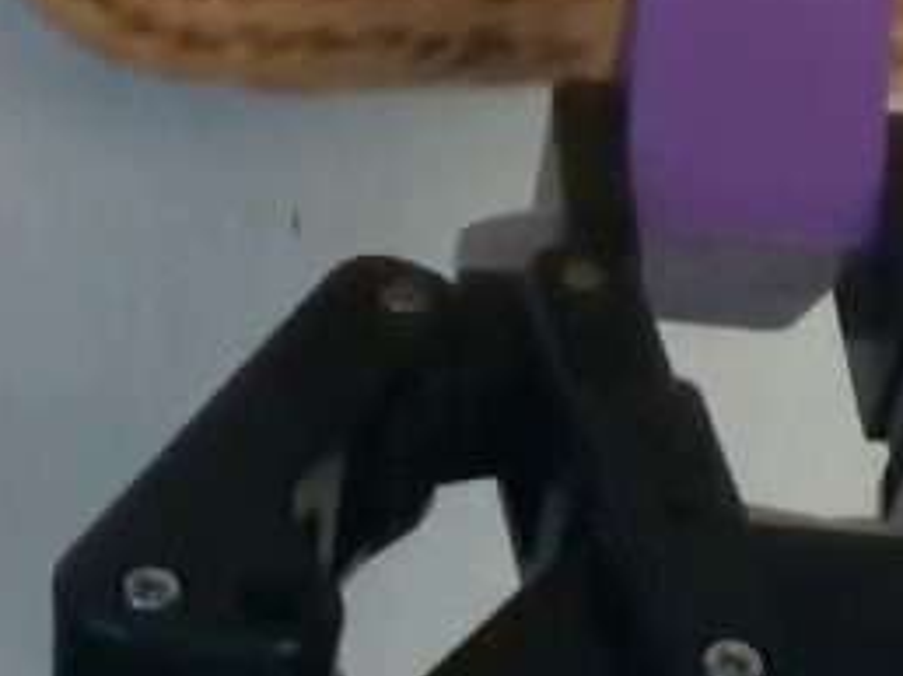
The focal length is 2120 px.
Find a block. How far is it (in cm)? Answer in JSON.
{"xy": [757, 96], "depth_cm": 20.9}
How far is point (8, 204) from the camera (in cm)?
40.1
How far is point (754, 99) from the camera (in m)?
0.208
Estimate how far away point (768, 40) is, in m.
0.210
